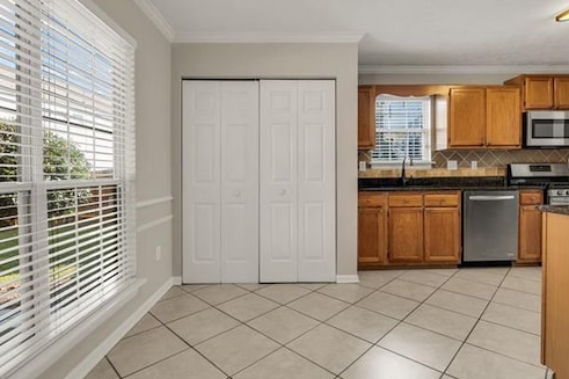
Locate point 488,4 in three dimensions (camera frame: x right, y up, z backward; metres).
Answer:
(1.65, 1.51, -2.34)

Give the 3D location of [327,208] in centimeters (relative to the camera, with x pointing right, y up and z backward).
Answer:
(43, -17, -305)

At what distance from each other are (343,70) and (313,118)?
1.87 ft

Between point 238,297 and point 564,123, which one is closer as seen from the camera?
point 238,297

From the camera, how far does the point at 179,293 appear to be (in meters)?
2.86

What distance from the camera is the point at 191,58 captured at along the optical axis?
2866 mm

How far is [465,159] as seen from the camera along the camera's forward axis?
4.08 meters

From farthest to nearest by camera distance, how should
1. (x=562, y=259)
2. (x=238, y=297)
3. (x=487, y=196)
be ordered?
(x=487, y=196) > (x=238, y=297) > (x=562, y=259)

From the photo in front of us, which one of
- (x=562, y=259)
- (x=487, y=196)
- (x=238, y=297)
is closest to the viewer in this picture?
(x=562, y=259)

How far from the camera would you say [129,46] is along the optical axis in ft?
6.80

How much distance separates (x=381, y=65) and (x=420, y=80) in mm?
580

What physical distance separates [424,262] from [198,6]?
11.4 feet

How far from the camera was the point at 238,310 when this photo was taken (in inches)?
99.5

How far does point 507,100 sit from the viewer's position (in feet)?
12.2

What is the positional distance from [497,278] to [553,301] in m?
1.86

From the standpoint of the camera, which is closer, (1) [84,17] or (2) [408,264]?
(1) [84,17]

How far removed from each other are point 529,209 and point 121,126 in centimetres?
433

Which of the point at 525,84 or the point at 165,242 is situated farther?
the point at 525,84

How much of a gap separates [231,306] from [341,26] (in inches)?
105

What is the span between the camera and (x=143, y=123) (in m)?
2.36

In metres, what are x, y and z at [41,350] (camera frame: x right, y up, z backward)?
(-1.09, -0.71, -1.40)

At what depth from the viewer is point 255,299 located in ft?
8.94

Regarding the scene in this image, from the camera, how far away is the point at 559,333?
1.60 m
